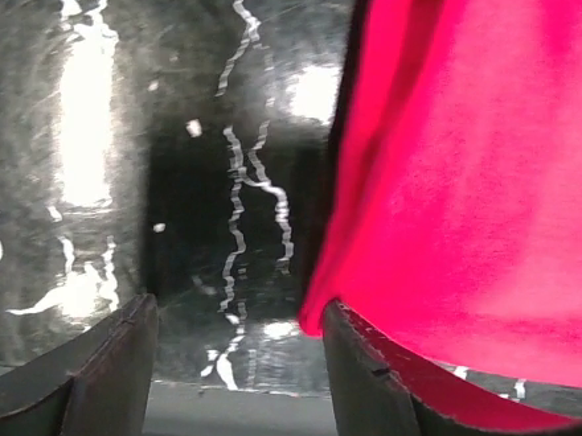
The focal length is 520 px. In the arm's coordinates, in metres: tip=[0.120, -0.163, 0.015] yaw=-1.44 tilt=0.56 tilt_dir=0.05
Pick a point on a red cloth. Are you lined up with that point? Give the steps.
Red cloth: at (498, 231)
Where the gripper would land: (237, 303)
Gap right in the picture ~ 0.074 m
Gap up in the picture ~ 0.024 m
Picture right, in the arm's axes = (cos(yaw), sin(yaw)) = (cos(-1.44), sin(-1.44)) = (0.130, -0.991)
Picture up, in the arm's axes = (-sin(yaw), cos(yaw)) = (0.991, 0.130)
Move = gap right * picture right + gap up * picture up = 0.074 * (0.130, -0.991) + 0.024 * (0.991, 0.130) = (0.033, -0.070) m
New position = tip + move = (0.120, -0.163) + (0.033, -0.070) = (0.153, -0.233) m
Length of the move = sqrt(0.033**2 + (-0.070)**2) = 0.077 m
Lined up (within 0.02 m)? 0.077 >= 0.02, so no
